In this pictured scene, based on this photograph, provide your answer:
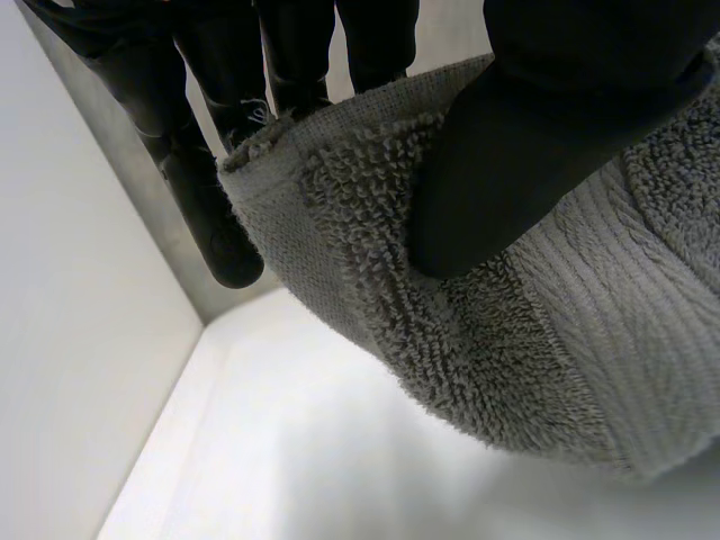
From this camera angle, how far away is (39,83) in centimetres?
54.2

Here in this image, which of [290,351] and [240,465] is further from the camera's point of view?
[290,351]

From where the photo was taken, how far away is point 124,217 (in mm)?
608

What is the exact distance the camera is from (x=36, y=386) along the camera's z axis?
0.342m

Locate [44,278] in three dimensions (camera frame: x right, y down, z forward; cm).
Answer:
(-29.2, 0.4, 40.4)

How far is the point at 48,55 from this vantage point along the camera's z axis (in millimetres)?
592

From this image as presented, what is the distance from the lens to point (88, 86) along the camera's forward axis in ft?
2.008

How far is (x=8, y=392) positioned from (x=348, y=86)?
0.547 meters

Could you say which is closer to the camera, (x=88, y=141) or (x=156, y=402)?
(x=156, y=402)

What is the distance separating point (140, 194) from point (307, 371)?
42.2 cm

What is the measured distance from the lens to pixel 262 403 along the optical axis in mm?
410

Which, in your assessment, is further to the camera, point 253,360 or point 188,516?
point 253,360

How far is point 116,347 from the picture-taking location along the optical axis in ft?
1.518

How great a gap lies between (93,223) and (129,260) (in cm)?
6.7

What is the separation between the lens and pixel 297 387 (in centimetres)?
41.0

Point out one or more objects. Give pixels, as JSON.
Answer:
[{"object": "towel", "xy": [540, 339]}]

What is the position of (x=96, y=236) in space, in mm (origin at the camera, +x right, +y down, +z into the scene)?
(-312, -44, 517)

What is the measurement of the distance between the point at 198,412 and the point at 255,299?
0.292m
